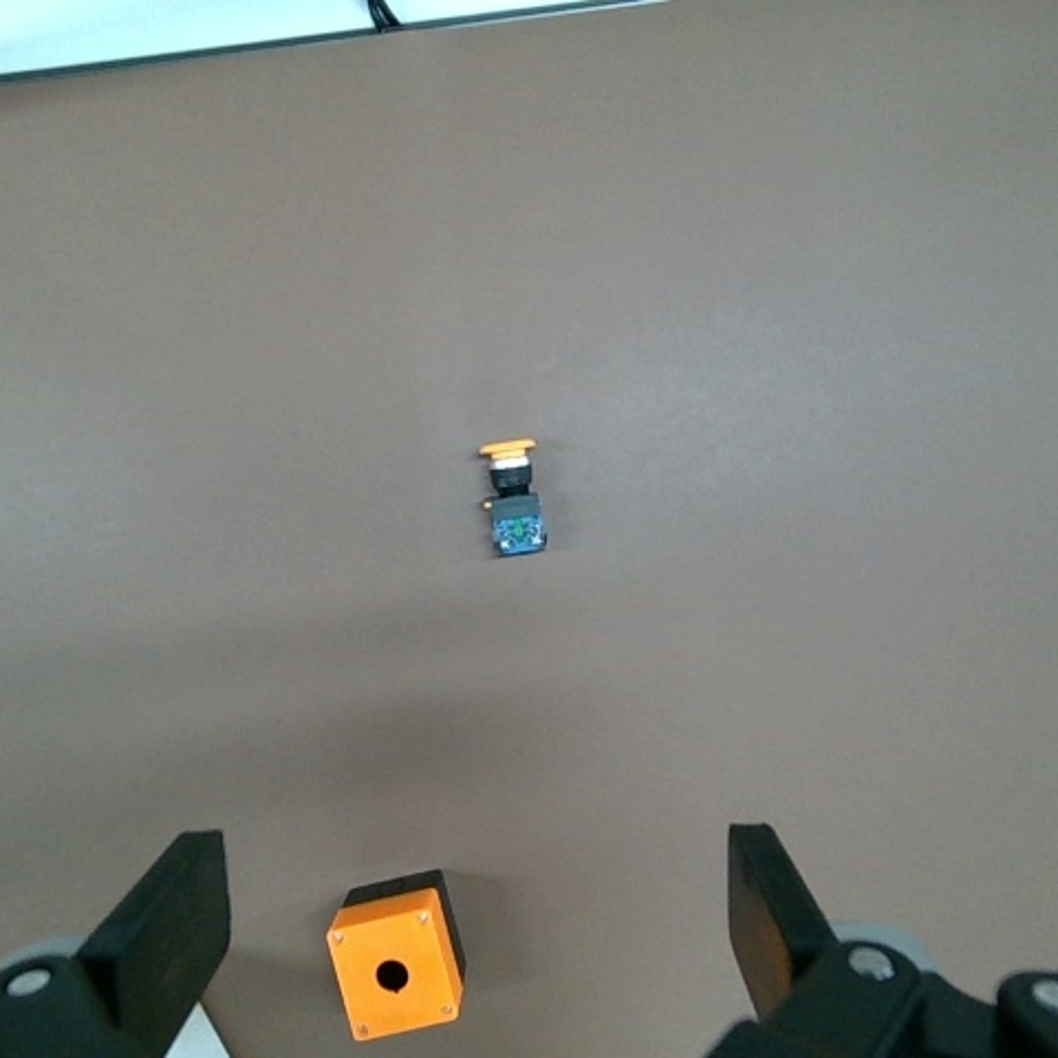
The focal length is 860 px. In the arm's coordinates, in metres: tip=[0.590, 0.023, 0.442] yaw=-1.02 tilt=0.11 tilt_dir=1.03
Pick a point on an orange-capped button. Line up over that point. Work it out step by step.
Orange-capped button: at (512, 497)
Spot straight below the gripper: (544, 601)
Error right in the picture ≈ -0.020 m
Error up in the picture ≈ 0.074 m
Picture right, in the arm's axes = (cos(yaw), sin(yaw)) = (cos(-1.02), sin(-1.02)) = (0.523, -0.852)
Picture up, in the arm's axes = (-sin(yaw), cos(yaw)) = (0.852, 0.523)
Move = error right × picture right + error up × picture up = -0.020 × (0.523, -0.852) + 0.074 × (0.852, 0.523) = (0.053, 0.056) m
Goal = tip + move = (0.590, 0.023) + (0.053, 0.056) = (0.643, 0.079) m
Length of the move = √(0.053² + 0.056²) = 0.077 m
Lined up before moving (within 0.02 m)? 0.077 ≥ 0.02, so no
